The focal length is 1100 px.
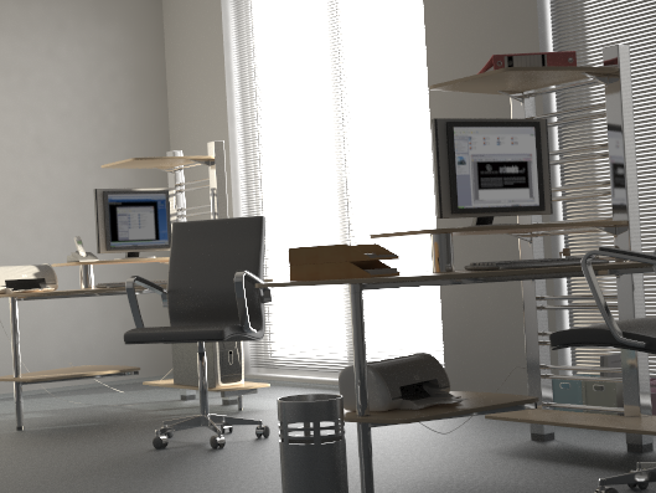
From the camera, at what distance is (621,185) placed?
14.2 ft

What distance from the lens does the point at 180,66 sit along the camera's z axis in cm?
833

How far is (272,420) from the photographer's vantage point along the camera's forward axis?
5707 millimetres

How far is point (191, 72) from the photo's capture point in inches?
323

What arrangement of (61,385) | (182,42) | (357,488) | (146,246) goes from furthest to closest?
(182,42)
(61,385)
(146,246)
(357,488)

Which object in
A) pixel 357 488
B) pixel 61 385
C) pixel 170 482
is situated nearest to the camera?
pixel 357 488

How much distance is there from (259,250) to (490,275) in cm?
199

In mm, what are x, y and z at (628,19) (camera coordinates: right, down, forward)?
(1419, -1078, 5389)

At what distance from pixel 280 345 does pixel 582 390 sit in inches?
112

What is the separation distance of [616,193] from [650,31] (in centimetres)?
129

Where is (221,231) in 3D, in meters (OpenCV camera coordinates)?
(-0.52, -0.07, 5.38)

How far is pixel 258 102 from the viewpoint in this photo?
773cm

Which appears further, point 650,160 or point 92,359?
point 92,359

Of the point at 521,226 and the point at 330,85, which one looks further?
the point at 330,85

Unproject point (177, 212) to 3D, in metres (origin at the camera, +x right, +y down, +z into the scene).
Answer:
(-0.94, -0.21, 6.85)

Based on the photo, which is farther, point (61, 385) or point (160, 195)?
point (61, 385)

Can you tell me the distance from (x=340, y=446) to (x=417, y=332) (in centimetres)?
320

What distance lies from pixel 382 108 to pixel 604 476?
336 centimetres

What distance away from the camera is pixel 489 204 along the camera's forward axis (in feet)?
14.0

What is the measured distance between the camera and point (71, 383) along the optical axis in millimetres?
7831

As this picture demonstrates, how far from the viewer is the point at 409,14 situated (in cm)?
668

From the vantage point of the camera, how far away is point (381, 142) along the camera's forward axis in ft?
22.7

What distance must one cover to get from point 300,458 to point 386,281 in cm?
61
